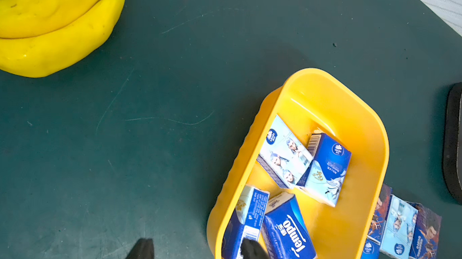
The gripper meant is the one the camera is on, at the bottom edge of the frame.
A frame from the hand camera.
Question: Which way, and how far, should the hand shift sideways to be centered on the shallow yellow-orange plastic storage box @ (312, 101) in cm? Use a full sentence.
Answer: To be in line with the shallow yellow-orange plastic storage box @ (312, 101), the fingertips should slide 15.5 centimetres right.

Question: Determine if the end effector, advanced 10 centimetres along its pointing direction, would still be short of the shallow yellow-orange plastic storage box @ (312, 101).
Answer: Yes.

